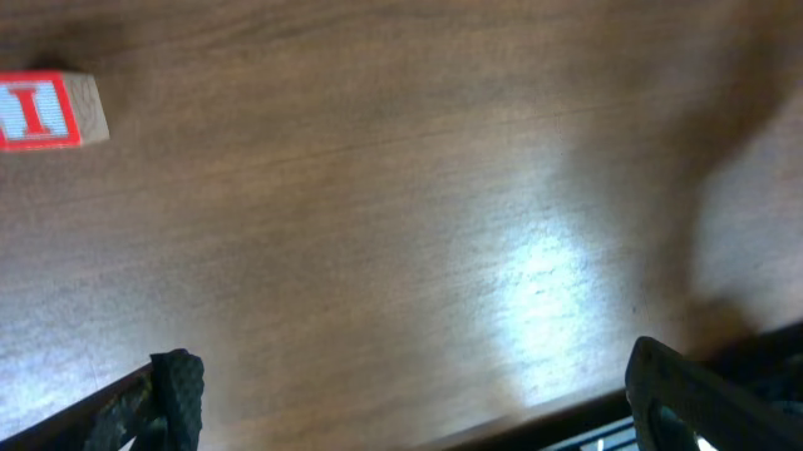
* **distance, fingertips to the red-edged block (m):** 0.179
